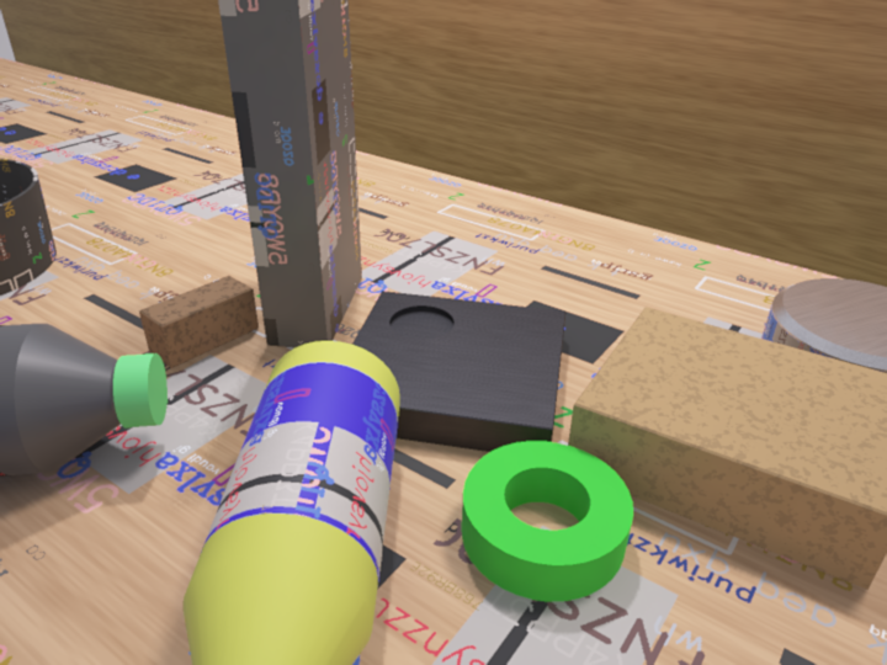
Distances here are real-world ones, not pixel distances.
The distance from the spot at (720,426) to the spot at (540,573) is 9.2 cm.
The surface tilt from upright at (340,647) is 15 deg.
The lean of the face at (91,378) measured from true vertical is 45 deg.
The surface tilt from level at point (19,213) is 88 deg.
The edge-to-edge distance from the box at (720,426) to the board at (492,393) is 0.8 cm.
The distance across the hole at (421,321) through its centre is 3.4 cm.
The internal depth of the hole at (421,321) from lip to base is 0.4 cm.
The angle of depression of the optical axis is 32 deg.
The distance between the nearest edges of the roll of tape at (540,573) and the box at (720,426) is 0.5 cm.
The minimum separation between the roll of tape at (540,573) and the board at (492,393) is 1.0 cm.
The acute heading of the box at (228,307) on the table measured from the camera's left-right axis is 48 deg.
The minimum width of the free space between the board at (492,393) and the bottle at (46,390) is 6.6 cm.
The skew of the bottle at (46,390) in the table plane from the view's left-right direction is 8 deg.
